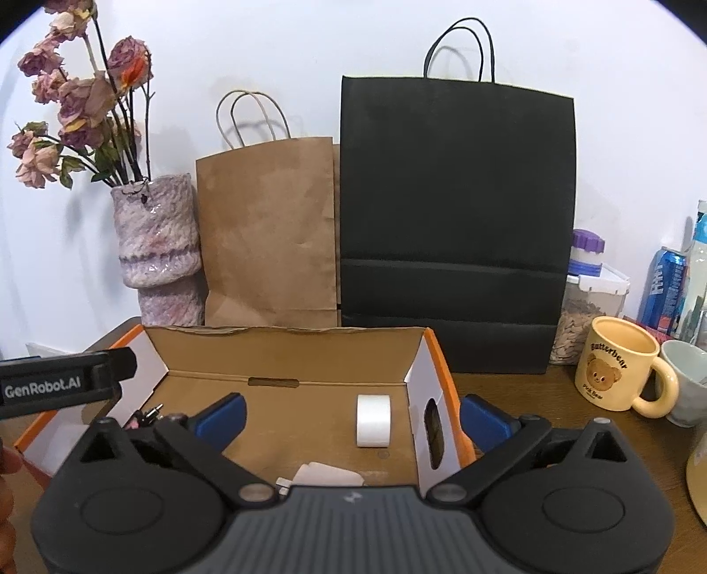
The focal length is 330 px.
Distance of the surface at 465,96 from camera < 10 centimetres?
Answer: No.
How much distance separates the camera from the surface at 604,168? Measure in centimetres.
Answer: 34.2
How far apart, point to point, are the surface at 152,129 and the surface at 505,344? Measure in centimetres.
Answer: 62.6
The surface at 152,129 vs the surface at 602,329: is the first one nearer the camera?
Answer: No.
Give me the depth of the surface at 505,342. Measure in centimetres.
Answer: 35.1
How far away does the surface at 496,109 sit from the point where this was shot? Measure in centimetres.
Answer: 26.0
Compute the depth of the surface at 505,344 in camera coordinates. Measure in centimetres.
Answer: 35.1
